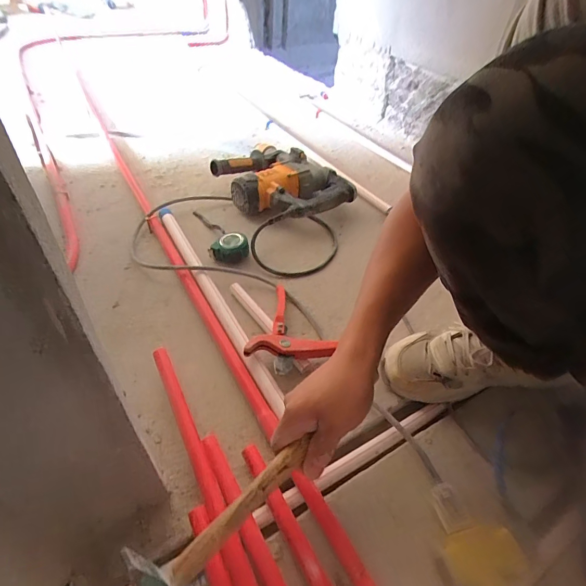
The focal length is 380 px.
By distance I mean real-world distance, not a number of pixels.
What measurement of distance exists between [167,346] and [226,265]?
0.185 meters

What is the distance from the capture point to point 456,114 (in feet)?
0.703

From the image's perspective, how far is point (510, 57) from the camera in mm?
208

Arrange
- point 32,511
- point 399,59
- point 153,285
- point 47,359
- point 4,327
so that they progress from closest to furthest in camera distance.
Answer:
1. point 4,327
2. point 47,359
3. point 32,511
4. point 153,285
5. point 399,59

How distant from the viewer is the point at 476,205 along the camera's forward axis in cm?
21.3

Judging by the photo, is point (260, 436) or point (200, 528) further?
point (260, 436)

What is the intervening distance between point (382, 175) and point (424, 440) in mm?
791

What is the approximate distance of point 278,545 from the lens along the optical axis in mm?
416

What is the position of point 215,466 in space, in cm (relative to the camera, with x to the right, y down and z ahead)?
(-8.9, 19.9, 43.5)

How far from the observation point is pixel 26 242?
0.183 meters

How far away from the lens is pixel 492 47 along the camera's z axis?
0.981 metres

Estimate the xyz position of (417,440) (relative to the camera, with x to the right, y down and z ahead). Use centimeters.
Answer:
(16.8, 19.9, 51.2)

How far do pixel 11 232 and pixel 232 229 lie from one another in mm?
648

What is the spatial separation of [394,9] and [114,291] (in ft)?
3.614

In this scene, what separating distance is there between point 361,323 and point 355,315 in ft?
0.040

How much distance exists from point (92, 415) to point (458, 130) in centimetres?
31.2

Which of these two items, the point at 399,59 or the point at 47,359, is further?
the point at 399,59

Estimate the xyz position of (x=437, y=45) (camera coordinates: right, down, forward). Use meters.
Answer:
(0.403, -0.692, 1.057)

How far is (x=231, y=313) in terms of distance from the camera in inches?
25.53

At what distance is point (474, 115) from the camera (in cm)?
20.4

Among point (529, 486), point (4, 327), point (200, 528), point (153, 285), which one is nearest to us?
point (4, 327)

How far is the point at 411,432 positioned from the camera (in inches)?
20.64

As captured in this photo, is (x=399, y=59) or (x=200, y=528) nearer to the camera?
(x=200, y=528)
